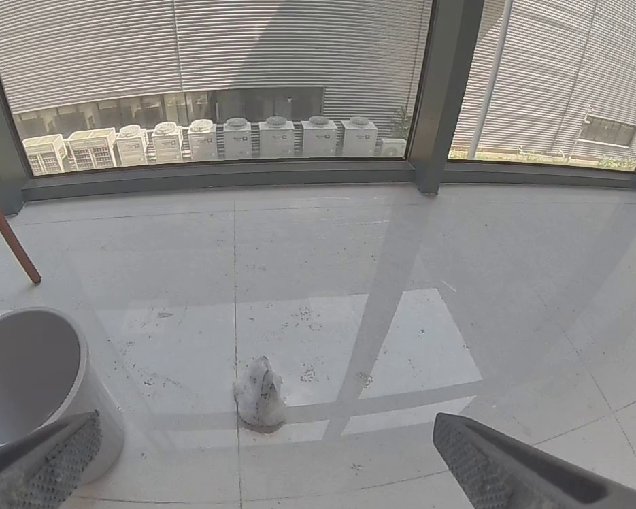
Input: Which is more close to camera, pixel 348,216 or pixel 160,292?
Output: Pixel 160,292
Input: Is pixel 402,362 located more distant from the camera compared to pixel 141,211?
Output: No
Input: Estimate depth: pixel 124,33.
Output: 82.2 cm
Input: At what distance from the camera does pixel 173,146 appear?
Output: 109.6 cm
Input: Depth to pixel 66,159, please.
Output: 102.6 cm
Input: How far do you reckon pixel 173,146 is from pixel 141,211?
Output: 25.8 cm
